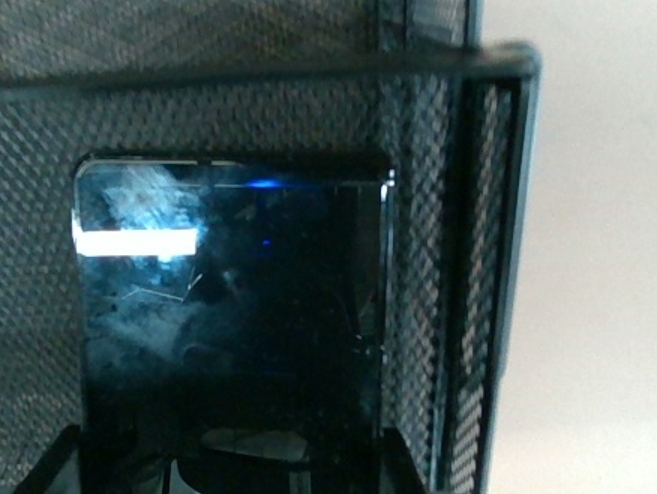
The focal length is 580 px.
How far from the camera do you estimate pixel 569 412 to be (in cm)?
35.3

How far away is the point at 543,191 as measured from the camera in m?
0.29

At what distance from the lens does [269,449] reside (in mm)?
143

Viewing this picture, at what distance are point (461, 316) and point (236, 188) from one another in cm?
6.8

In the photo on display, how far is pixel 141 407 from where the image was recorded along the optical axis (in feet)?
0.45

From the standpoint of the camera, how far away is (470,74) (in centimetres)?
10.9

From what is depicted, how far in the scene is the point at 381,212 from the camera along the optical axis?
129 mm

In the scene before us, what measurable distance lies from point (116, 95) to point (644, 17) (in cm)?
23.2

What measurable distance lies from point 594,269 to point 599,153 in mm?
63

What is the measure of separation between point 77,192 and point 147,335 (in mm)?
37

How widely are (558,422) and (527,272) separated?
0.11 meters

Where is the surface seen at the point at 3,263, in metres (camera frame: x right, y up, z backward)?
(-0.157, -0.008, -0.267)

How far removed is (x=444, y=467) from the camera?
0.18 meters

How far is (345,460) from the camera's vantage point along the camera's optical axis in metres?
0.14

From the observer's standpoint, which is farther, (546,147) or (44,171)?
(546,147)

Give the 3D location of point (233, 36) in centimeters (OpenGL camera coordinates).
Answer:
(-4.1, 8.9, -24.2)

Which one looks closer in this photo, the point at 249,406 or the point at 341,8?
the point at 249,406

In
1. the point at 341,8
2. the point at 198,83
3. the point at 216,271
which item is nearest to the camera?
the point at 216,271

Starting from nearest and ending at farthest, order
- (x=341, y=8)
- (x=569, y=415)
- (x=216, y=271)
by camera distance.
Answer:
(x=216, y=271), (x=341, y=8), (x=569, y=415)

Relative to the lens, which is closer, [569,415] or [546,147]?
[546,147]

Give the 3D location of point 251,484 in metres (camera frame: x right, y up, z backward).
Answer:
(-0.019, -0.059, -0.144)

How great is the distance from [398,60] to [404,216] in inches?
2.48

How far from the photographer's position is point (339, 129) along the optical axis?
263 millimetres
